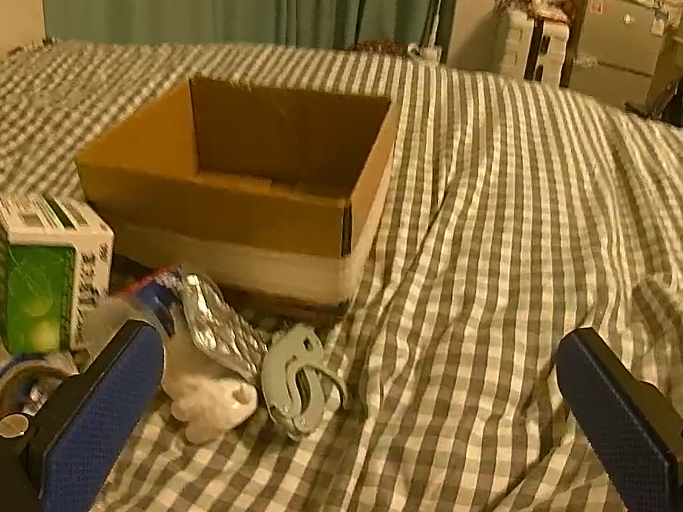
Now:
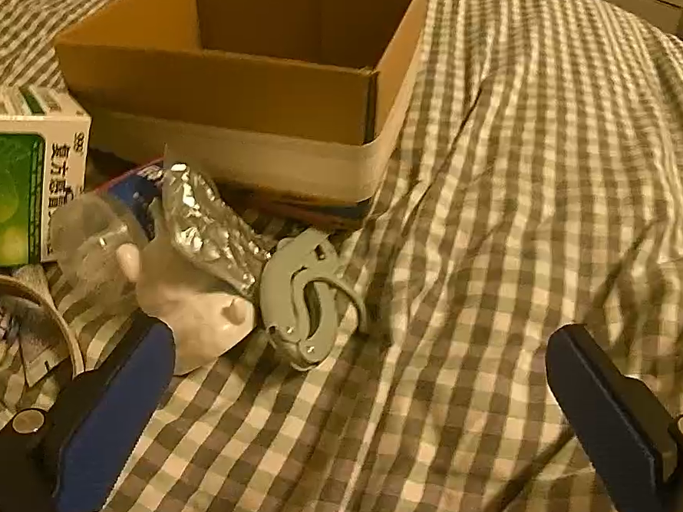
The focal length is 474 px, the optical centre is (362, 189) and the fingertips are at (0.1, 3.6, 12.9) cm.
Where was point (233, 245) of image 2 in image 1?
[238, 341]
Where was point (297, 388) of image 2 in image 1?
[292, 454]
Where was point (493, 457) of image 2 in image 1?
[453, 504]
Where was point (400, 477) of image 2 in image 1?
out of view
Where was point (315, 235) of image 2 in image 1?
[303, 329]
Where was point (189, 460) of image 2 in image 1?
[207, 510]
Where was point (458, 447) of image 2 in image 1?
[424, 496]
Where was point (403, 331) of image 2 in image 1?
[377, 407]
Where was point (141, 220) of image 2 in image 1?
[162, 320]
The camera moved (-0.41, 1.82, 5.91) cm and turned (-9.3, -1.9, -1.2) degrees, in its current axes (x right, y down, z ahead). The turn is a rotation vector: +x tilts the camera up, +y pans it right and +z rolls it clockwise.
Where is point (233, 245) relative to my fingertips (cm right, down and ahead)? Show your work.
Same point in image 1: (238, 341)
Lens distortion: too large to triangulate
Depth by eye: about 21.9 cm
Right of the camera: about -6.1 cm
Down from the camera: about 2.7 cm
Offset = (right, down, depth) - fingertips = (-6.1, 2.7, 21.9) - (0.1, 3.6, 12.9) = (-6.2, -0.9, 9.0) cm
Is that point where the fingertips would close? no
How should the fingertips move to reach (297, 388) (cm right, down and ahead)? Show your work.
Same point in image 1: (292, 454)
Lens distortion: too large to triangulate
Depth by eye: about 21.1 cm
Right of the camera: about -3.1 cm
Down from the camera: about 9.5 cm
Offset = (right, down, depth) - fingertips = (-3.1, 9.5, 21.1) - (0.1, 3.6, 12.9) = (-3.2, 5.9, 8.2) cm
Is that point where the fingertips would close? no
